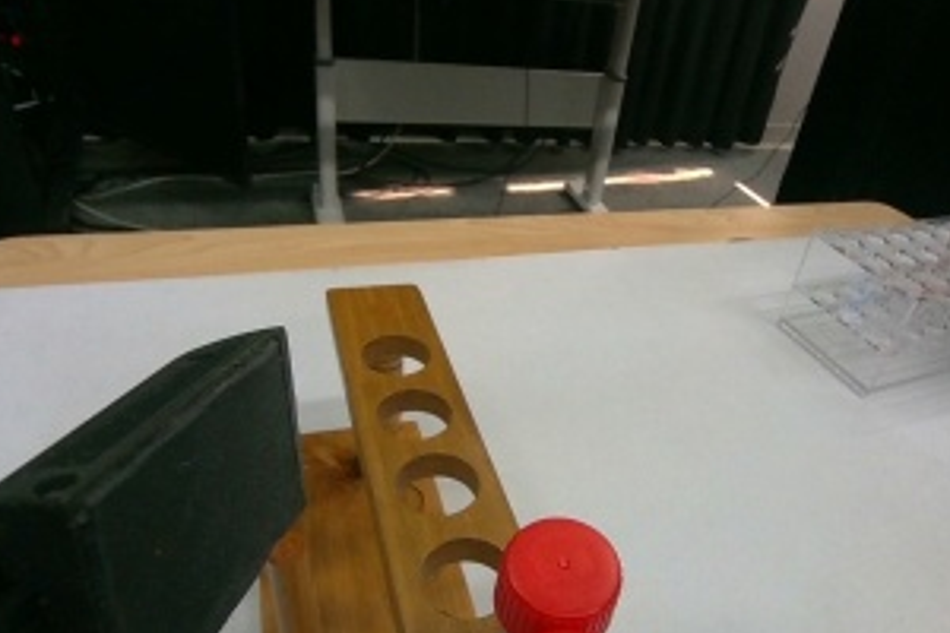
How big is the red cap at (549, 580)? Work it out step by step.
Real size ≈ 2.0 cm
Edges: (498, 580), (619, 580)
Size in the image = 619 − 498 = 121 px
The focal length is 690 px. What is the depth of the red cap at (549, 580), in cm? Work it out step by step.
Distance = focal length × real size ÷ size in the image = 690 × 2.0 ÷ 121 = 11.4 cm
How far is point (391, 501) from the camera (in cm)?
18.0
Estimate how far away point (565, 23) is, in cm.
215.2
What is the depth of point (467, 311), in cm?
41.2
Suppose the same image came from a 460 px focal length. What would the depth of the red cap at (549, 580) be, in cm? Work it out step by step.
Distance = focal length × real size ÷ size in the image = 460 × 2.0 ÷ 121 = 7.6 cm
